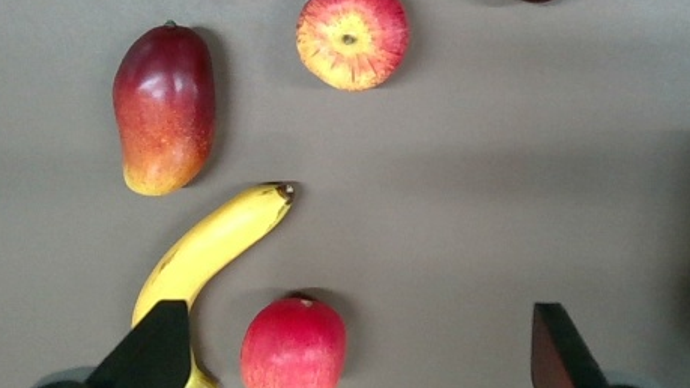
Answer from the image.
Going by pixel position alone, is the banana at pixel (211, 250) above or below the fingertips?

Above.

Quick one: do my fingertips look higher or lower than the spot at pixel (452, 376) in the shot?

Higher.

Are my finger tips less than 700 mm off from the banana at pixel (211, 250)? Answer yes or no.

Yes.

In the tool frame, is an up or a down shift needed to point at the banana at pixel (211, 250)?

Down.

